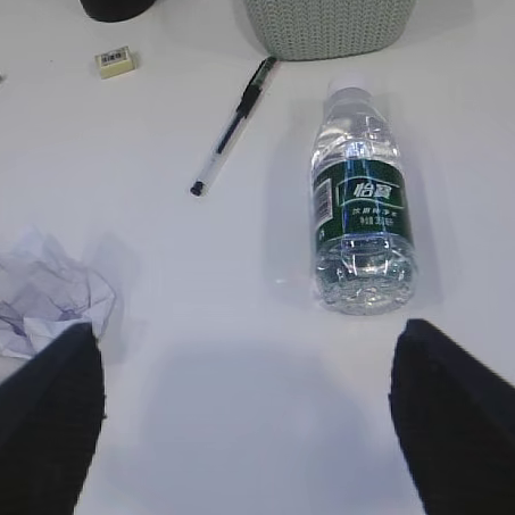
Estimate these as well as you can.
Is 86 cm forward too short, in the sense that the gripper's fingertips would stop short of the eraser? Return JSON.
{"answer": false}
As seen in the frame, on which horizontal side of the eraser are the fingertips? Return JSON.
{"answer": "right"}
